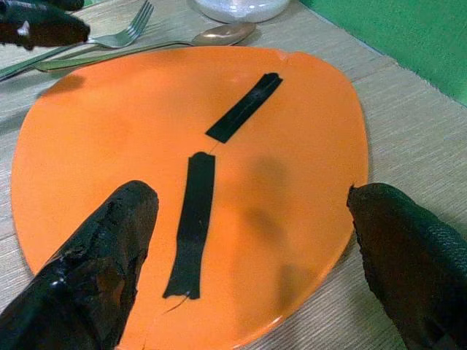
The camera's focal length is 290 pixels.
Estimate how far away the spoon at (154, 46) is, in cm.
26.7
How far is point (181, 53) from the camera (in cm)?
24.9
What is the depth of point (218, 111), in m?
0.221
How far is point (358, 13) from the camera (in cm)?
26.4
